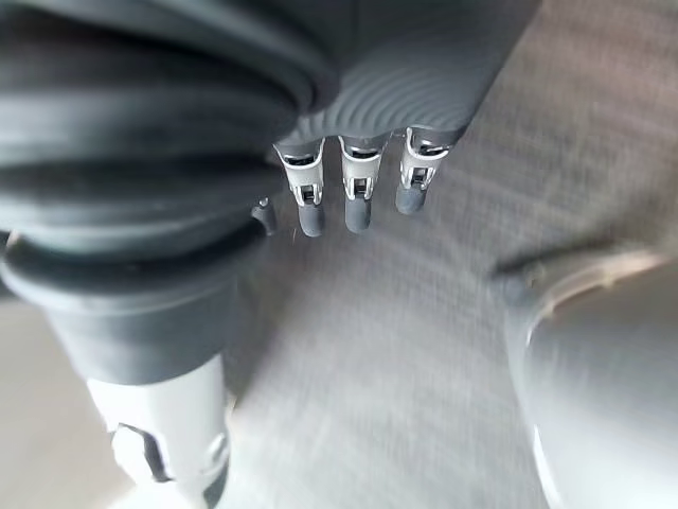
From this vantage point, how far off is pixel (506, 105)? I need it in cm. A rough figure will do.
54 centimetres.
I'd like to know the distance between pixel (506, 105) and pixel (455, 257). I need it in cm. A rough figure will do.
I'd say 25 centimetres.
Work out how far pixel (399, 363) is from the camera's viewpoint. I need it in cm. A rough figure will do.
Maybe 63 centimetres.
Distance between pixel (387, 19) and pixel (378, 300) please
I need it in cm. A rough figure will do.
Roughly 58 centimetres in a straight line.
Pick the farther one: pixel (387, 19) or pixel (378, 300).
Pixel (378, 300) is deeper.
